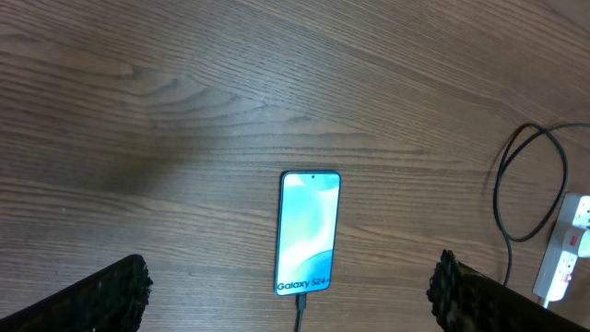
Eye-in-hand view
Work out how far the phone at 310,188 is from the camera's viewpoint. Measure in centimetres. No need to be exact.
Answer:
36 centimetres
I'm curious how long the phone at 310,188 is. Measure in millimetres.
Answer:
157 millimetres
